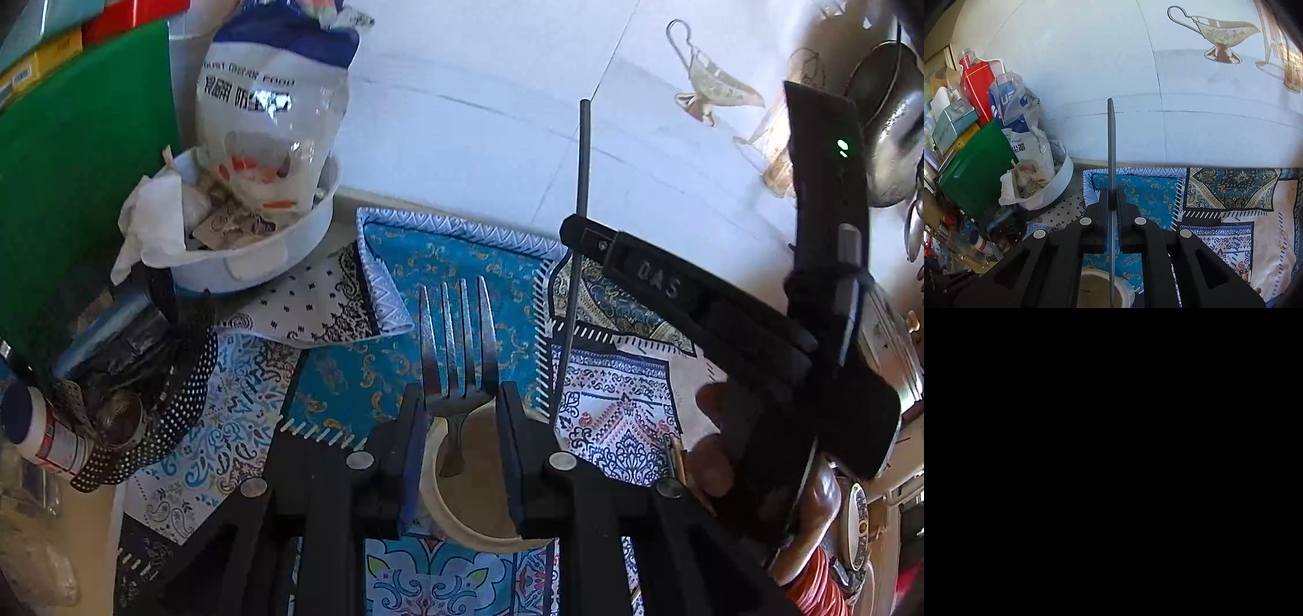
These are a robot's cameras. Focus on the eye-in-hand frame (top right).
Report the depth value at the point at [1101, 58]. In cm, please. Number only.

18.3

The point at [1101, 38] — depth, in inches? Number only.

6.2

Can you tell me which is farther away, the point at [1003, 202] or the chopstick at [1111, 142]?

point at [1003, 202]

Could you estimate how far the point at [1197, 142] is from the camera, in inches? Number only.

8.6

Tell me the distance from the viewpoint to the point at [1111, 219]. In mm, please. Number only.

114

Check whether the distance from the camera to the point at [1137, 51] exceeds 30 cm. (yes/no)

no

